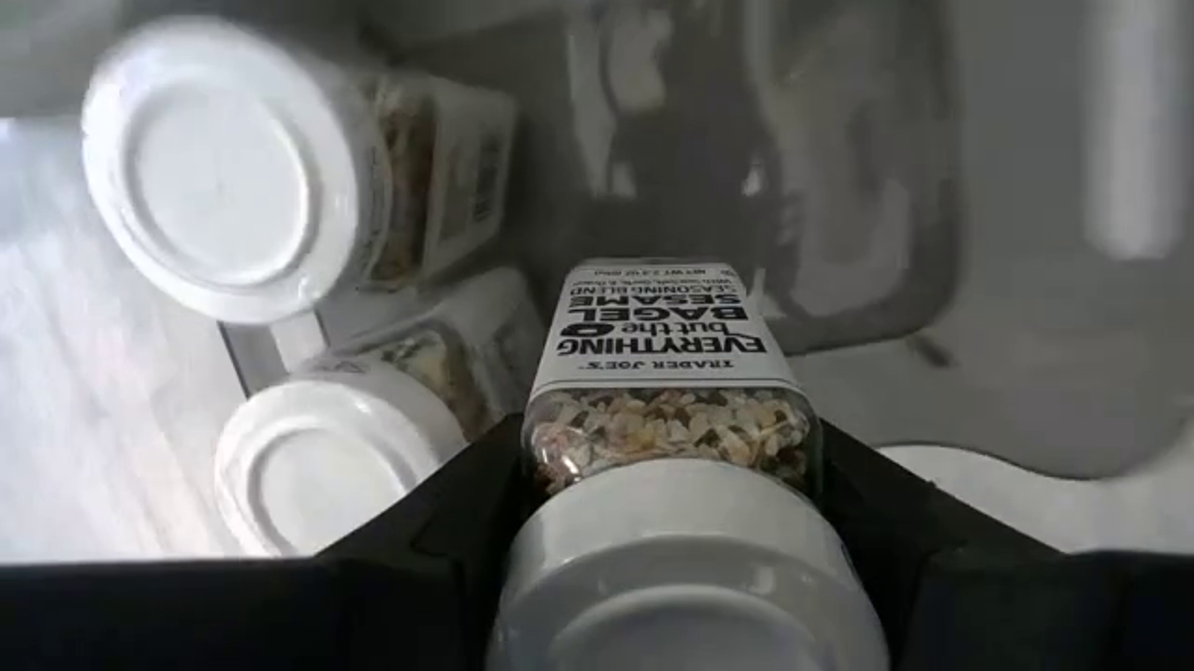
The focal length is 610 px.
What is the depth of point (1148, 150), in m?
0.167
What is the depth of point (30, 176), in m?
0.214
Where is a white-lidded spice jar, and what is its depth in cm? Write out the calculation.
Pixel: (665, 383)
Opposite edges: (538, 376), (794, 379)
Size in pixels = √((794 - 538)² + (379 - 376)²) = 256 px
Actual size ≈ 3.6 cm
Depth = focal length × actual size / size in pixels = 610 × 3.6 / 256 = 8.6 cm
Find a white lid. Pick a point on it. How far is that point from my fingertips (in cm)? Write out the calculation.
Where the fingertips would meet: pixel (657, 446), depth ≈ 11.0 cm
White lid: pixel (230, 142), depth ≈ 9.3 cm
Ahead = object depth - fingertip depth = 9.3 - 11.0 = -1.7 cm
Right of the fingertips ≈ -6.8 cm
Down from the fingertips ≈ -5.0 cm
Straight-line distance = √(ahead² + right² + down²) = √((-1.7)² + (-6.8)² + (-5.0)²) = 8.6 cm
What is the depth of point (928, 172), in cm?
18.6
